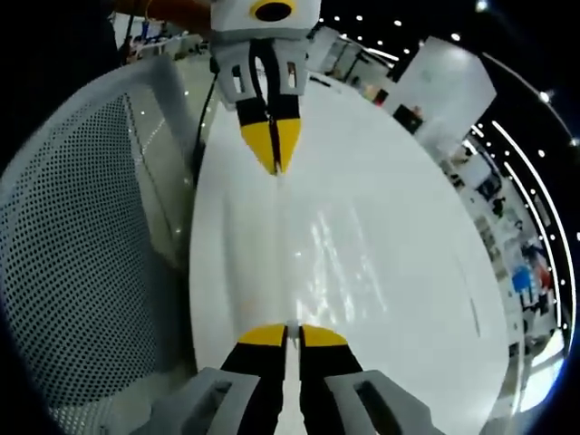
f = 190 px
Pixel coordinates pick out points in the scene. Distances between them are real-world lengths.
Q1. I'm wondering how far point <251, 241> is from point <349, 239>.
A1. 0.131 m

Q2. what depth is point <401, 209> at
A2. 0.356 m

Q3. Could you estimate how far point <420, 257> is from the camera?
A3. 0.297 m

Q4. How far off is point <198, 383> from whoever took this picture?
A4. 0.043 m

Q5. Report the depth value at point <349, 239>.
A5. 0.252 m

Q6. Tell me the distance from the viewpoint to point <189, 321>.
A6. 0.142 m

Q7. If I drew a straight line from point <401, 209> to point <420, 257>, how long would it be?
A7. 0.112 m

